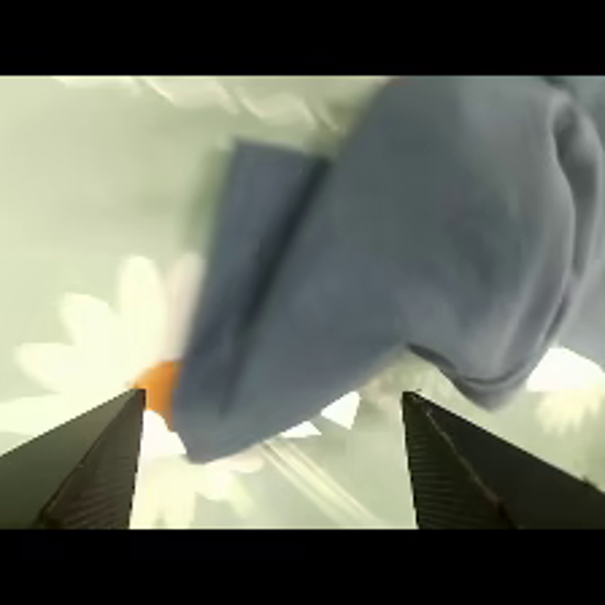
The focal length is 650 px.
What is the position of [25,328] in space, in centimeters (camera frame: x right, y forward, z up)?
(-8.1, 20.5, -0.5)

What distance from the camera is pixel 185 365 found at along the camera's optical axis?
24.6 cm

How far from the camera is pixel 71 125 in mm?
193

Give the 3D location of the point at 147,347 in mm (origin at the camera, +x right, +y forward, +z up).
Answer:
(-48, 233, -12)

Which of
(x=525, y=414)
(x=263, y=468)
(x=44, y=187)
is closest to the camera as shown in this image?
(x=44, y=187)

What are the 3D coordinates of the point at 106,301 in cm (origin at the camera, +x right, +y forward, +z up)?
(-5.9, 21.8, 0.4)

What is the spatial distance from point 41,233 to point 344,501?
0.213 m

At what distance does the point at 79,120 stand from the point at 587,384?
0.389 metres

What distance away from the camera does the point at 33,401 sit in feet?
0.704

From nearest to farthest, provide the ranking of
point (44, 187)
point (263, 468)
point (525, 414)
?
point (44, 187) < point (263, 468) < point (525, 414)

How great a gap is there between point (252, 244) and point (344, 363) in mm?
79

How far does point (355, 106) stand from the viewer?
25.0cm

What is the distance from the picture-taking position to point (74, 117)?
0.193 meters

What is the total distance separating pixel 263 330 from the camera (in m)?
0.262

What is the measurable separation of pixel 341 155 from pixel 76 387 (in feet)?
0.433

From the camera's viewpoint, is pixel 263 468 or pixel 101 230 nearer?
pixel 101 230

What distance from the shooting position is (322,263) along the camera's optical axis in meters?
0.266

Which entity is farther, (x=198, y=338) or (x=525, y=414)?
(x=525, y=414)

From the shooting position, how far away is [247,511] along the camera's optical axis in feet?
0.969

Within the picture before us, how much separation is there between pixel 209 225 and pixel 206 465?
0.103 m

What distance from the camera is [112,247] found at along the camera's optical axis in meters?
0.213

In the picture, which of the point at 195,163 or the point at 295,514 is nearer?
the point at 195,163

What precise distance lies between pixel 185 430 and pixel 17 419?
6.6 centimetres
